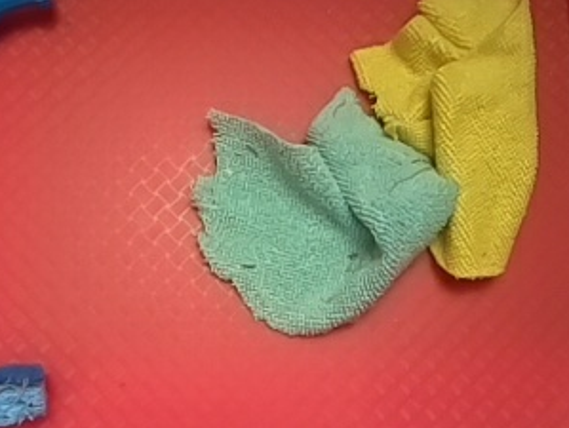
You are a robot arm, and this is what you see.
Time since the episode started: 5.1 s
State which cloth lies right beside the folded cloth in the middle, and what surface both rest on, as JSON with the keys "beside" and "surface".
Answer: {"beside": "yellow cloth", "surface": "red textured surface"}
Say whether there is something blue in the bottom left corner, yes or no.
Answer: Yes, part of a blue object is visible in the bottom left corner.
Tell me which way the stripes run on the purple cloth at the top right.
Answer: That cloth is plain yellow, not purple or striped.
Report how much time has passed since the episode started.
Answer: 5.1 s have passed since the episode started.
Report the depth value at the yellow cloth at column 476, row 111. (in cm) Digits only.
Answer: 28.2
